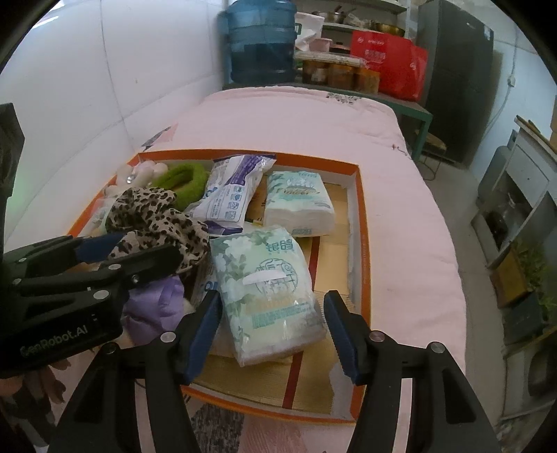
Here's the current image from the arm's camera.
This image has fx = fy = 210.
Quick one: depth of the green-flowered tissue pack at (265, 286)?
Maybe 4.5 inches.
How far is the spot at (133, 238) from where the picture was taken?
4.6 inches.
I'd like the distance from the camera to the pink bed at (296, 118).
Depth: 14.6 inches.
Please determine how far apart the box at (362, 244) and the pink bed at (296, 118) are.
About 12.6 inches.
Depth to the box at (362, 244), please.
6.1 inches or so.
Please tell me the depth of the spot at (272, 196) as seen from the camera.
Close to 6.5 inches.
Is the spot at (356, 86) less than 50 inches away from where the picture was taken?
Yep
